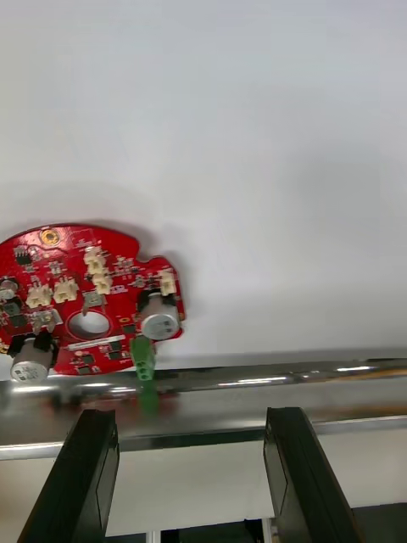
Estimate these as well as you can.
| distance camera to the spot at 129,66 (inches) | 4.7 |
| camera depth of the shiny metal tray located at 254,374 (inches) | 7.4 |
| the round red circuit board located at 84,297 observed depth (inches) | 5.7 |
| more remote of the spot at 110,253 and the spot at 13,441 | spot at 13,441 |
| the spot at 385,485 depth estimate (inches) | 10.6 |
